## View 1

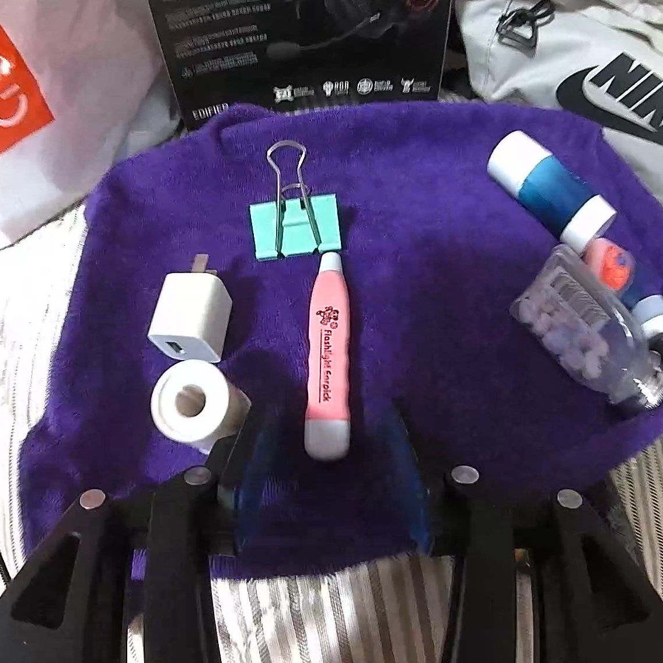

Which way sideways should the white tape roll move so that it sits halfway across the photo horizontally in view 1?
right
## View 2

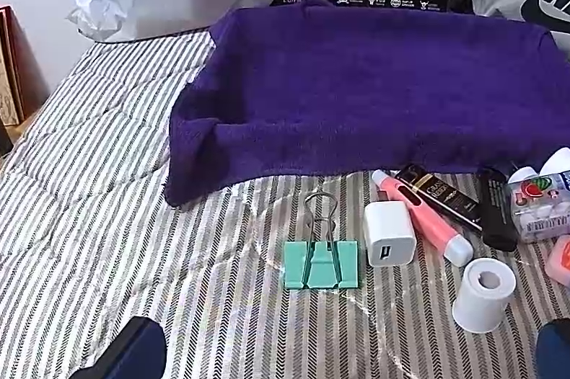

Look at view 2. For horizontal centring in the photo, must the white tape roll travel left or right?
left
